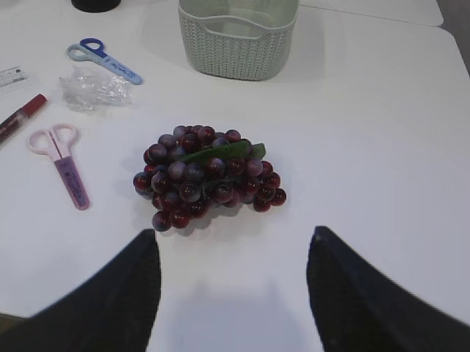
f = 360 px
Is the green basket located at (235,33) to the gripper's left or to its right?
Pretty sure it's right.
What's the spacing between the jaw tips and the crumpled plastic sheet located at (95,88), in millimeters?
About 413mm straight-line.
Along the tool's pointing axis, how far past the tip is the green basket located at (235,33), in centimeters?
38.0cm in the pointing direction.
